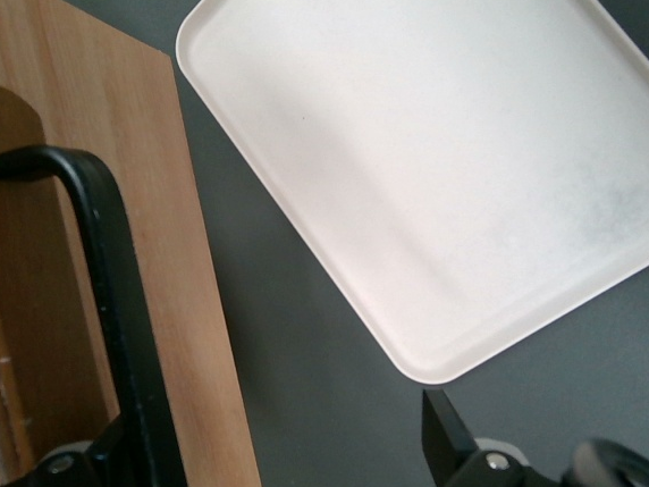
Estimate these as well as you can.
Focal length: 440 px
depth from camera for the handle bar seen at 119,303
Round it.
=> around 11 centimeters
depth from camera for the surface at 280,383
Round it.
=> around 41 centimeters
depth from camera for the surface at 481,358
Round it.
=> around 35 centimeters
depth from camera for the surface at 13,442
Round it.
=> around 12 centimeters
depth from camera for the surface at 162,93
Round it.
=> around 23 centimeters
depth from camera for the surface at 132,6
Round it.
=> around 41 centimeters
